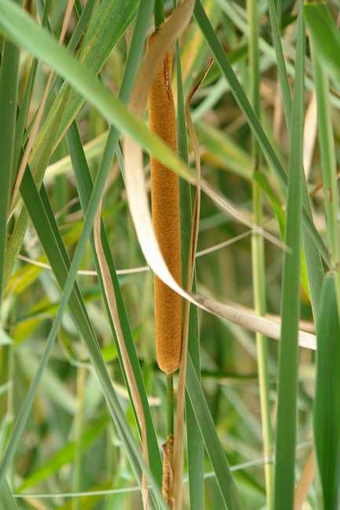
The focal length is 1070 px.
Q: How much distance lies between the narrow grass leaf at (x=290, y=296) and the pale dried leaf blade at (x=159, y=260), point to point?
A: I'd say 8.0 centimetres.
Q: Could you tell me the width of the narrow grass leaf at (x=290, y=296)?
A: Looks like 0.9 centimetres.
